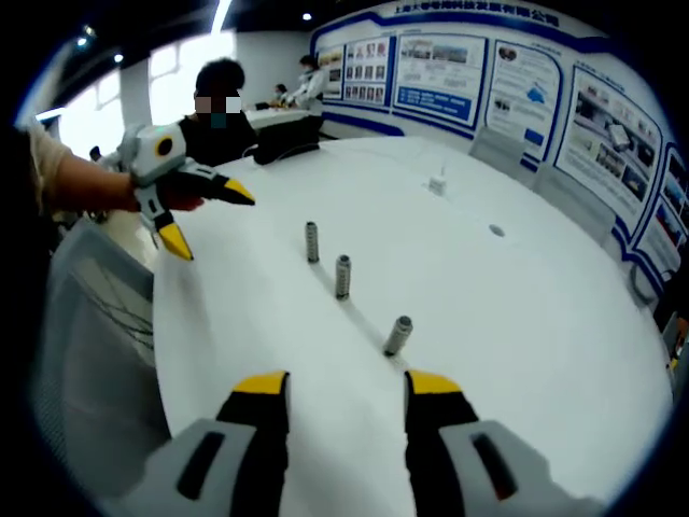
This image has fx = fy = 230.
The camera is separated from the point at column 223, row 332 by 21.4 centimetres.
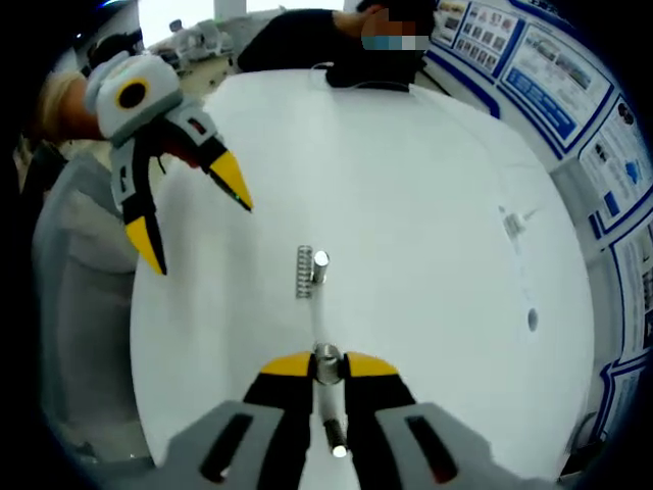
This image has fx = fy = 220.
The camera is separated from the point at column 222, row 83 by 39.0 centimetres.
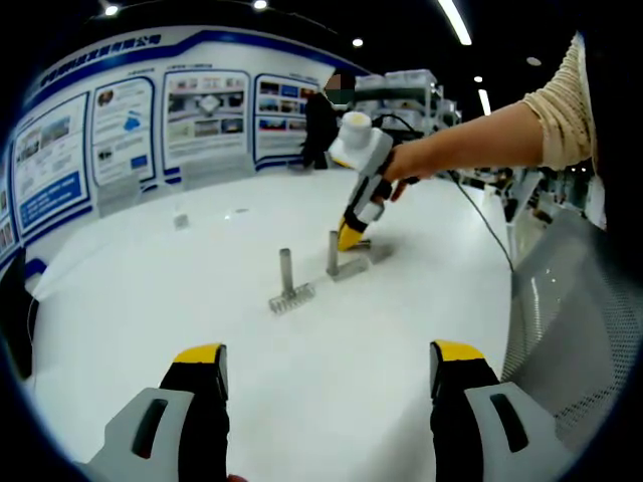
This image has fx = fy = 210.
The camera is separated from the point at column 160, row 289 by 22.4 centimetres.
